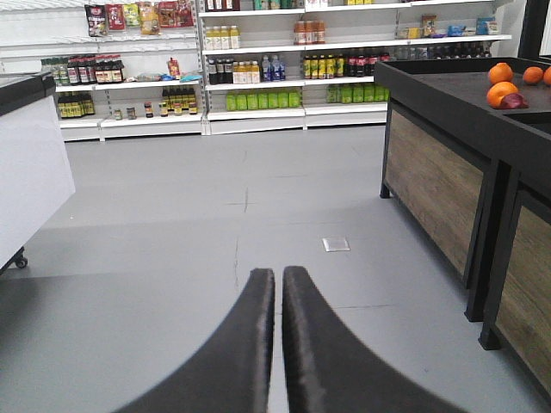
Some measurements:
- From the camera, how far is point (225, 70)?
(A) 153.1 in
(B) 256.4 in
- A
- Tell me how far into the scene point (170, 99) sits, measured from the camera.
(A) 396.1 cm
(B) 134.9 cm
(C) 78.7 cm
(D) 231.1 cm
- A
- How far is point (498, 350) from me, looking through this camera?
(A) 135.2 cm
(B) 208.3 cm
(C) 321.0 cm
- A
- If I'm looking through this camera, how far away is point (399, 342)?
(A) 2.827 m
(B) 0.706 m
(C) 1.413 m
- C
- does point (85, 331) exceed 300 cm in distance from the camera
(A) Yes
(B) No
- B
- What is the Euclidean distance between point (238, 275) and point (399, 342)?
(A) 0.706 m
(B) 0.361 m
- A
